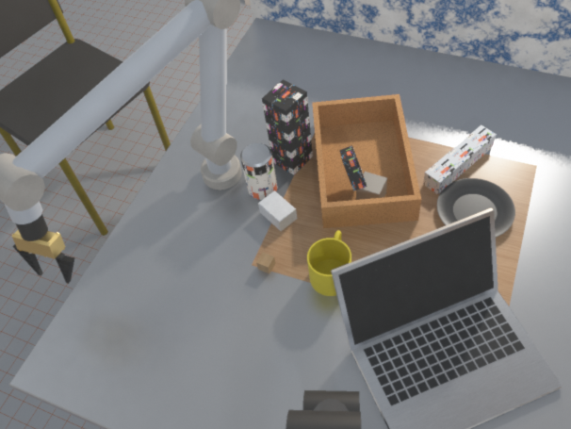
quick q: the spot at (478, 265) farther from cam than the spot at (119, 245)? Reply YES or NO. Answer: NO
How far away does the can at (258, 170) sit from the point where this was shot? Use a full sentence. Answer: From where the picture was taken, the can at (258, 170) is about 4.2 feet away.
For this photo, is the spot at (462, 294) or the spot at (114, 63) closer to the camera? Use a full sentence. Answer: Between the spot at (462, 294) and the spot at (114, 63), the one closer to the camera is the spot at (462, 294).
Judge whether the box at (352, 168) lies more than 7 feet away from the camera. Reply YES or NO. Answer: NO
